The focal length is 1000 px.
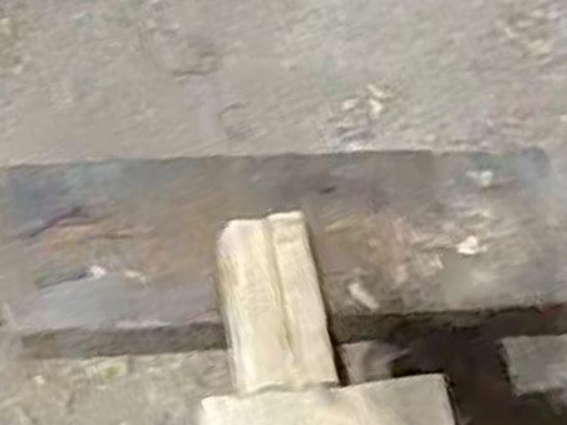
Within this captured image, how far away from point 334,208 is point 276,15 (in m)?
0.21

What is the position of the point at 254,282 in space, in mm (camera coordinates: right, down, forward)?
(-18, 41, 600)

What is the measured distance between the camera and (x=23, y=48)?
766 millimetres

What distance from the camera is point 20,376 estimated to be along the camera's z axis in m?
0.68

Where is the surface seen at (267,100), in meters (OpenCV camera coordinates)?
(-0.012, -0.087, 0.786)

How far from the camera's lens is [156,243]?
65.4 centimetres

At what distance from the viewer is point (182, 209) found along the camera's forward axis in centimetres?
66.5

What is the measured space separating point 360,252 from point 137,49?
25.4 centimetres

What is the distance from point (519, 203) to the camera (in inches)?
27.40

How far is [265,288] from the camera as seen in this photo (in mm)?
598

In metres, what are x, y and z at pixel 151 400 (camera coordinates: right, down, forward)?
(-0.089, 0.125, 0.682)

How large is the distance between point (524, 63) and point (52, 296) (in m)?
0.44

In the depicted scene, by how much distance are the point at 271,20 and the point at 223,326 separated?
0.29 metres

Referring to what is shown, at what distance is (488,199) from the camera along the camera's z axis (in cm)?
69.5

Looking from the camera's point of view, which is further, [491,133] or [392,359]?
[491,133]

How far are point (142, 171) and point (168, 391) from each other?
149 mm

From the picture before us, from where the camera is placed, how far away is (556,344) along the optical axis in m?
0.75

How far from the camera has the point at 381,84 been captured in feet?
2.66

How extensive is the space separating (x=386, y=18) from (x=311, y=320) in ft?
1.13
